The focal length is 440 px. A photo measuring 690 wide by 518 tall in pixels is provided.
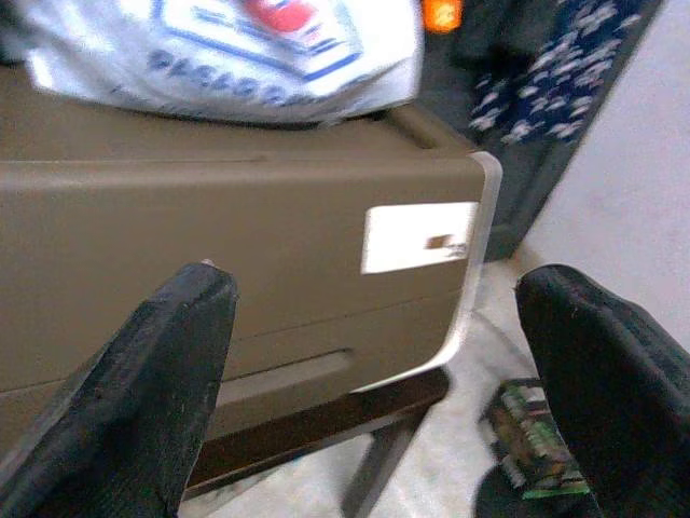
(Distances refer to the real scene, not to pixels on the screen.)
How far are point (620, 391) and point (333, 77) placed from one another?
13.36 inches

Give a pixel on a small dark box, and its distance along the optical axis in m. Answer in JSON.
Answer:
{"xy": [529, 442], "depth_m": 0.846}

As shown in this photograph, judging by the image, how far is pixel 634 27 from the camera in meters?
1.08

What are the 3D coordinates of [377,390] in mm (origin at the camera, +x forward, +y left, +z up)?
(453, -36, -138)

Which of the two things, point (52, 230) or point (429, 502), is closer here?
point (52, 230)

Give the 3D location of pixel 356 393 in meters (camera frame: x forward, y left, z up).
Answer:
(0.432, -0.013, -0.135)

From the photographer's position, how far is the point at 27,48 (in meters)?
0.29

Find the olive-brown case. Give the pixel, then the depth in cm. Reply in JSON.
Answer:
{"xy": [215, 247], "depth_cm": 27.1}

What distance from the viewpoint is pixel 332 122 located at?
399 millimetres

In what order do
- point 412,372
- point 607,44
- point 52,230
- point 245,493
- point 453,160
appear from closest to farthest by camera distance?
point 52,230
point 453,160
point 412,372
point 245,493
point 607,44

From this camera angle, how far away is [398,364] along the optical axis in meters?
0.41

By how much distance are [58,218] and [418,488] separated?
0.87 meters

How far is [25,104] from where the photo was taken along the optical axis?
29.7cm

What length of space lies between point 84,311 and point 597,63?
47.68 inches

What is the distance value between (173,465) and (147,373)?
0.066 ft

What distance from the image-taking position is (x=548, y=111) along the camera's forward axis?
1.07 m

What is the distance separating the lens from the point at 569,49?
0.98 m

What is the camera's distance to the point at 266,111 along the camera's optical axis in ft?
1.11

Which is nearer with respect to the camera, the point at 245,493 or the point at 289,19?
the point at 289,19
